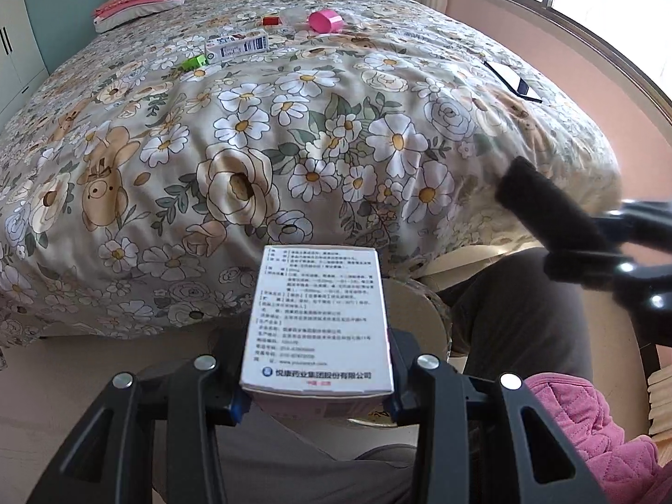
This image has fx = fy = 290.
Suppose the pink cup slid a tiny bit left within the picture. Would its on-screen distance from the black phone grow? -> yes
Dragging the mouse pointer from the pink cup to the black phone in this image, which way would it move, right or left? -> right
